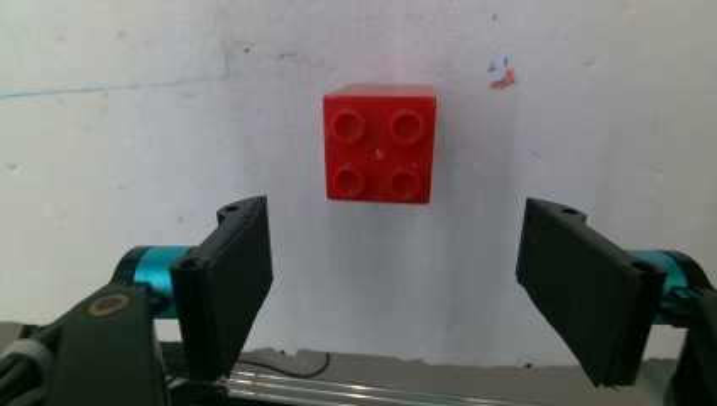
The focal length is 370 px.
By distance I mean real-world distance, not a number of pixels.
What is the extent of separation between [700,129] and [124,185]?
9.09 inches

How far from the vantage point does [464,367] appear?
0.571ft

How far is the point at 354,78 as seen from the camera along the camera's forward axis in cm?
13.6

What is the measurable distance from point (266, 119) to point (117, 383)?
0.115 meters

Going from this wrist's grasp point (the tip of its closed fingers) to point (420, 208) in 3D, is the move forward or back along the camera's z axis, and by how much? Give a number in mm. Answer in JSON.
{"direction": "forward", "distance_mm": 37}

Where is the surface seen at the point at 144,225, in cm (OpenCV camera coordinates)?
(-10.2, 1.1, 17.5)

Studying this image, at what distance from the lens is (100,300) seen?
65 mm

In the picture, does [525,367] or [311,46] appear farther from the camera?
[525,367]

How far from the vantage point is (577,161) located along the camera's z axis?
0.134m

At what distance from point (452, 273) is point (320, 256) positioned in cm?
5.8

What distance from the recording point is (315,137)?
146 millimetres

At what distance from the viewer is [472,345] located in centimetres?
16.9

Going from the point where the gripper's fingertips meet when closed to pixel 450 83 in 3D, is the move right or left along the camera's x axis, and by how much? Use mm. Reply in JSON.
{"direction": "right", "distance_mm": 23}

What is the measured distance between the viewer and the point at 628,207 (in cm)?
13.7

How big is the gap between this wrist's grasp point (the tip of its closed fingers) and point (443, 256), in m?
0.053

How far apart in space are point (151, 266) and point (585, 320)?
0.092 metres

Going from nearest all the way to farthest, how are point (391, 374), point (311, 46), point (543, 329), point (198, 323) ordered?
1. point (198, 323)
2. point (311, 46)
3. point (543, 329)
4. point (391, 374)

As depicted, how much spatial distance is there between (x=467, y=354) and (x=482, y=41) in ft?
0.443

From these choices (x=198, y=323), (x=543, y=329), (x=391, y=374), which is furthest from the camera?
(x=391, y=374)

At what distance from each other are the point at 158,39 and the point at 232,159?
0.054 m

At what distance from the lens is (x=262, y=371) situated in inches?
7.66

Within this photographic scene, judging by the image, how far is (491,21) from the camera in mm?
123

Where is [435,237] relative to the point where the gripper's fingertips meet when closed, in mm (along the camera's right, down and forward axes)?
(22, 8, 41)

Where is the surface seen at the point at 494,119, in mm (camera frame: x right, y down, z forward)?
(50, -30, 133)

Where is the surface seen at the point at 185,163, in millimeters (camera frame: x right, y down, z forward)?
(-75, -17, 160)

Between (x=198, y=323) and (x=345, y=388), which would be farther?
(x=345, y=388)

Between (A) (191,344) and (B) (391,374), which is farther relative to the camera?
(B) (391,374)
